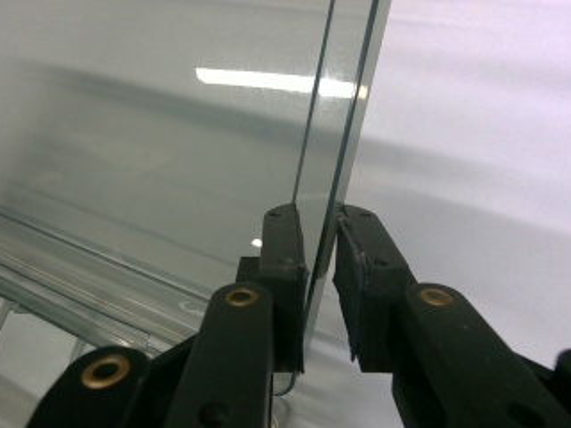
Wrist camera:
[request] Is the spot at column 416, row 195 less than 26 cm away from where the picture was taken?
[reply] Yes.
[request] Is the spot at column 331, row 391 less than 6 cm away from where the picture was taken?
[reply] No.
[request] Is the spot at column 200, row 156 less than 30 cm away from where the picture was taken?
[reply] Yes.
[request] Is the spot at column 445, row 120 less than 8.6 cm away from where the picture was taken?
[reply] No.
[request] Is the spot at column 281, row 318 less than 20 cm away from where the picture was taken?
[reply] Yes.
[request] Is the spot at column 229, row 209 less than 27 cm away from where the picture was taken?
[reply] Yes.
